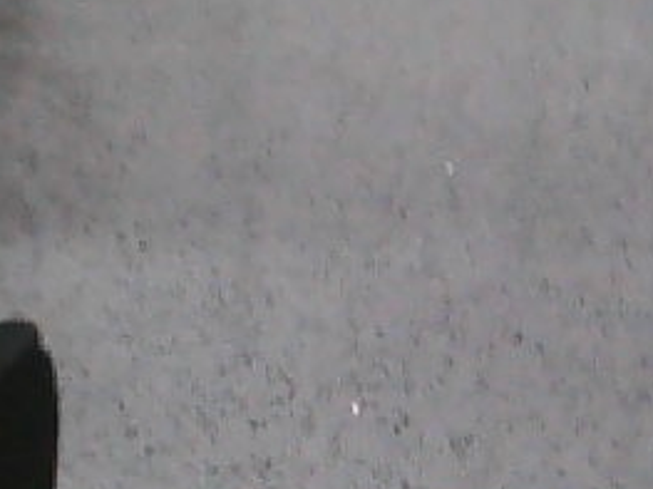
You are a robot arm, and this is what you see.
**Question:** So how far away from us is the surface at column 351, row 251 in this picture? Report lengths in inches.
**Answer:** Approx. 18.2 inches.

**Question:** Camera distance of the surface at column 259, row 130? Report lengths in inches.
**Answer:** Approx. 20.8 inches.

**Question:** Is the surface at column 78, row 467 nearer than 8 inches to the camera or not?
**Answer:** No.

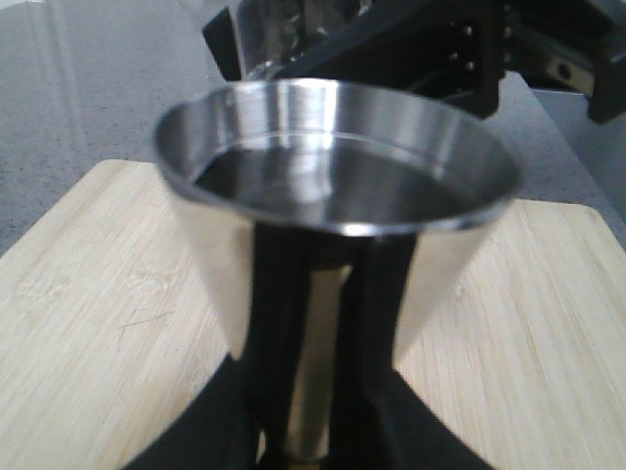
**Question:** So how far away from us is the surface at column 618, row 84 in this picture? Report lengths in inches.
**Answer:** Approx. 5.3 inches.

**Question:** Camera distance of the surface at column 361, row 111? Report lengths in inches.
**Answer:** Approx. 3.4 inches.

**Question:** Is the surface at column 419, row 100 nearer than 2 inches to the camera or not?
**Answer:** No.

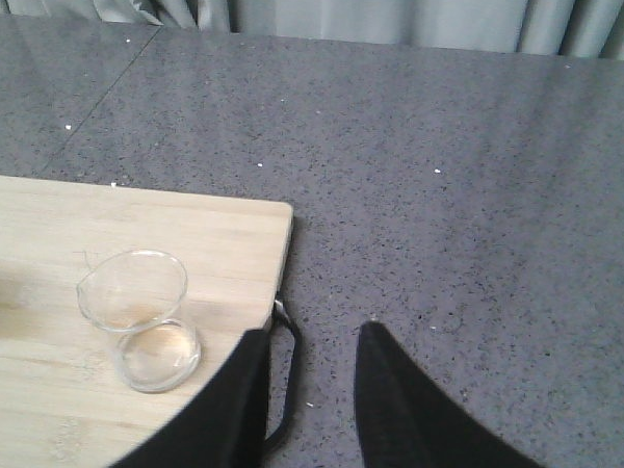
**Question:** So how far away from us is the surface at column 144, row 25 in this picture? Report lengths in inches.
**Answer:** Approx. 24.8 inches.

**Question:** Camera distance of the surface at column 483, row 270? Report lengths in inches.
**Answer:** Approx. 14.0 inches.

**Question:** Is the surface at column 314, row 171 nearer than 20 inches to the camera or not?
**Answer:** Yes.

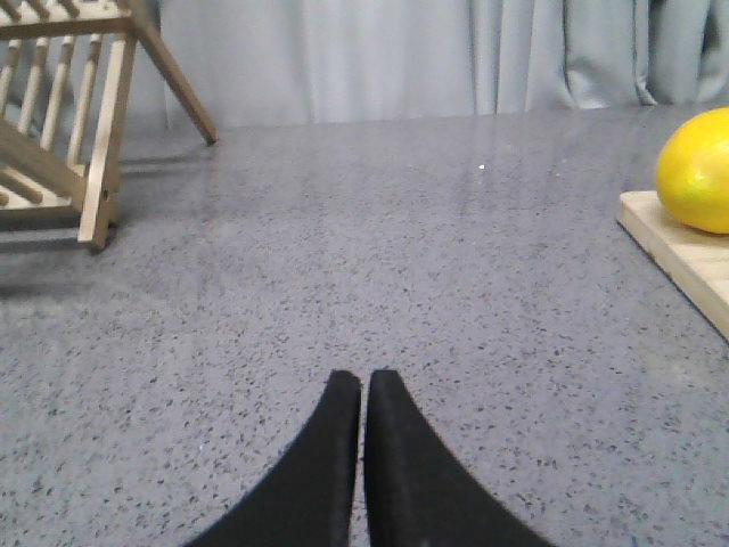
**Question:** So how far away from us is the surface at column 297, row 452 in this picture? Report lengths in inches.
**Answer:** Approx. 3.2 inches.

**Question:** Camera distance of the surface at column 682, row 323? Report lengths in inches.
**Answer:** Approx. 10.5 inches.

**Question:** Is the surface at column 177, row 255 nearer than 8 inches to the camera or not?
**Answer:** No.

